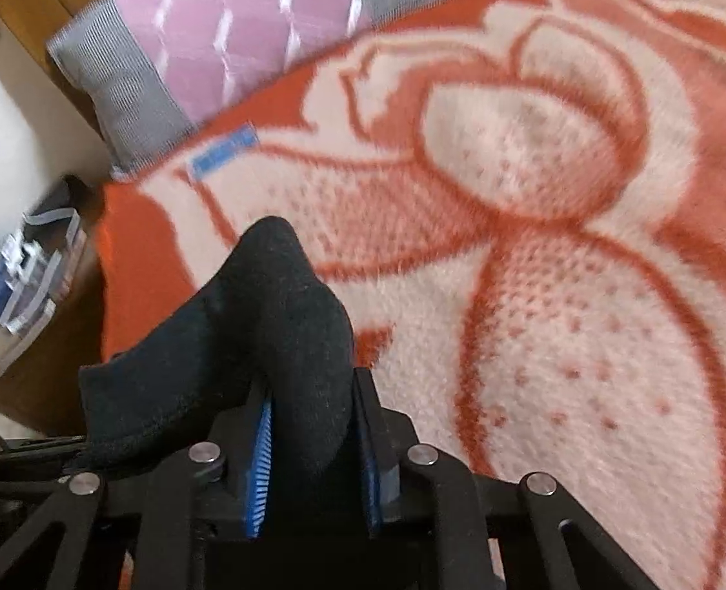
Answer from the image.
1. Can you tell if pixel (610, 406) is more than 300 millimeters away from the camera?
No
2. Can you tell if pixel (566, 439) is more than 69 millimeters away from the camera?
Yes
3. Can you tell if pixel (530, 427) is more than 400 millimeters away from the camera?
No
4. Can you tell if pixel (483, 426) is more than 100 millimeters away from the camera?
Yes
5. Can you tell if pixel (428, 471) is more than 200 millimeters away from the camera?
No
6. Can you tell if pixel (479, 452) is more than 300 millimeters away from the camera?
No
